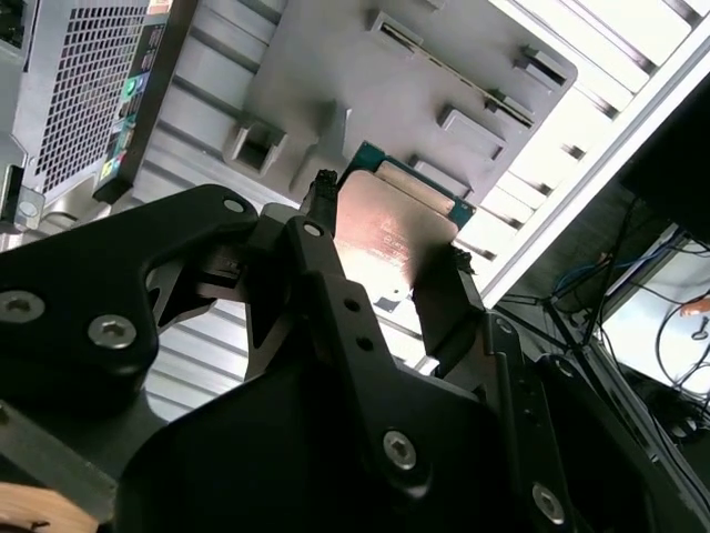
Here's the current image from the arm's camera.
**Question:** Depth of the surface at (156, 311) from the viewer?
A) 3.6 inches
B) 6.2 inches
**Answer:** A

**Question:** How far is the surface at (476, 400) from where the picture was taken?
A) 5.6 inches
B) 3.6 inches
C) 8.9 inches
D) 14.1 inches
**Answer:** B

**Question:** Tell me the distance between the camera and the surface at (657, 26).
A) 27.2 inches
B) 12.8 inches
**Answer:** B

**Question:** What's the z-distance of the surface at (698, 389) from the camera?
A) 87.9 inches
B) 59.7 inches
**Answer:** B

